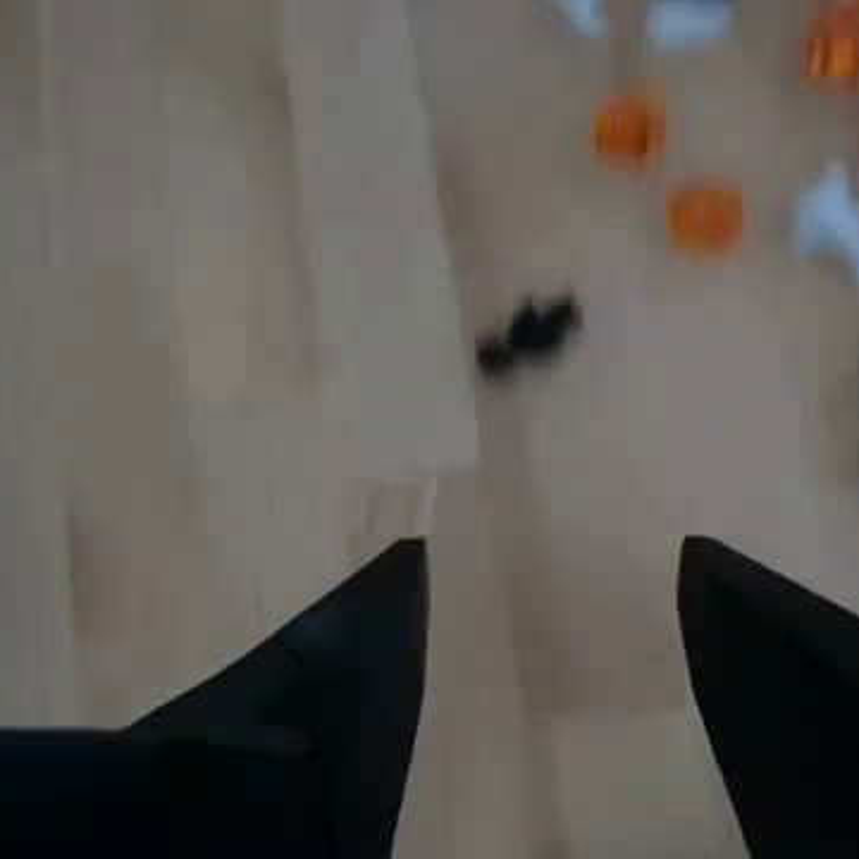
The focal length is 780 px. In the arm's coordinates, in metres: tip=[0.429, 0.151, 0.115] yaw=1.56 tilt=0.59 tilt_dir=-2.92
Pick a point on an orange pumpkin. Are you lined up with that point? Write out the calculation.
Orange pumpkin: pixel (705, 201)
Going straight down, the gripper lands at: (577, 584)
Gap right in the picture ≈ 0.042 m
Gap up in the picture ≈ 0.116 m
Picture right, in the arm's axes = (cos(yaw), sin(yaw)) = (cos(1.56), sin(1.56)) = (0.011, 1.000)
Picture up, in the arm's axes = (-sin(yaw), cos(yaw)) = (-1.000, 0.011)
Move = gap right * picture right + gap up * picture up = 0.042 * (0.011, 1.000) + 0.116 * (-1.000, 0.011) = (-0.116, 0.043) m
Target = tip + move = (0.429, 0.151) + (-0.116, 0.043) = (0.313, 0.194) m
Distance to move = sqrt((-0.116)^2 + 0.043^2) = 0.124 m
Lined up (within 0.02 m)? 0.124 >= 0.02, so no
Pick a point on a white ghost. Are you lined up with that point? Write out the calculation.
White ghost: pixel (833, 223)
Going straight down, the gripper lands at: (577, 584)
Gap right in the picture ≈ 0.077 m
Gap up in the picture ≈ 0.105 m
Picture right, in the arm's axes = (cos(yaw), sin(yaw)) = (cos(1.56), sin(1.56)) = (0.011, 1.000)
Picture up, in the arm's axes = (-sin(yaw), cos(yaw)) = (-1.000, 0.011)
Move = gap right * picture right + gap up * picture up = 0.077 * (0.011, 1.000) + 0.105 * (-1.000, 0.011) = (-0.104, 0.078) m
Target = tip + move = (0.429, 0.151) + (-0.104, 0.078) = (0.325, 0.229) m
Distance to move = sqrt((-0.104)^2 + 0.078^2) = 0.130 m
Lined up (within 0.02 m)? 0.130 >= 0.02, so no
